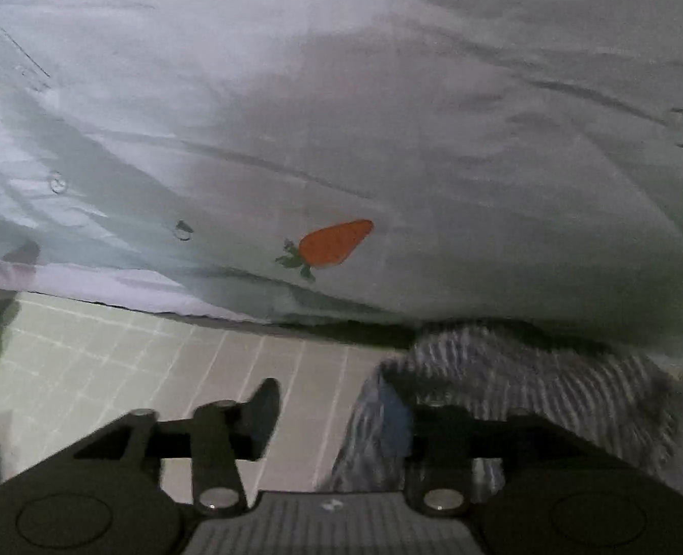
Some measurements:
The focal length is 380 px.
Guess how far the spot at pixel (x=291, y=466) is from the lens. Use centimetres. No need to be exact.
~23 cm
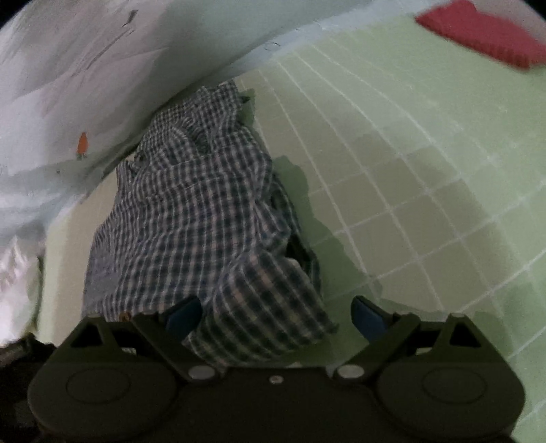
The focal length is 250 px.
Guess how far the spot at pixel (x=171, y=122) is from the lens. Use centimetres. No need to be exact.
~39 cm
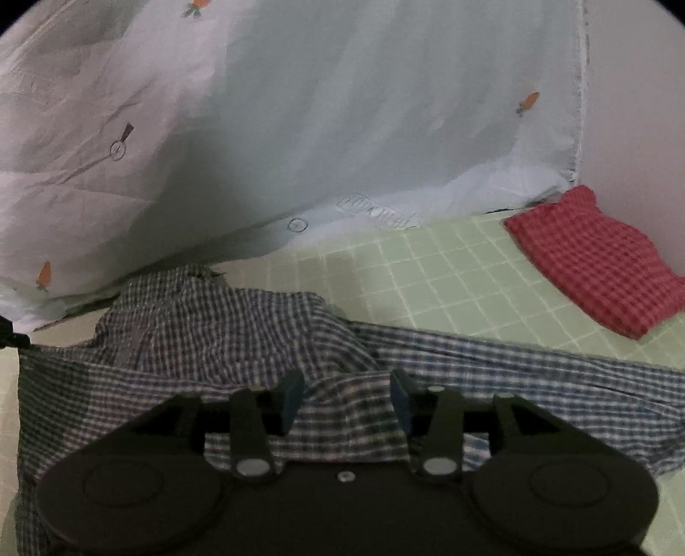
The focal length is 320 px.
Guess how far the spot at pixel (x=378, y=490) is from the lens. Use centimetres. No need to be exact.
~5 cm
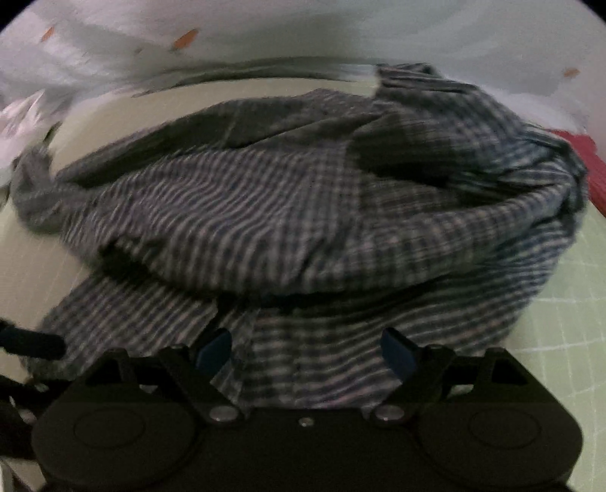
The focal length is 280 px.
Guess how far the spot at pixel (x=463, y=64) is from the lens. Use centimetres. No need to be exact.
~37 cm
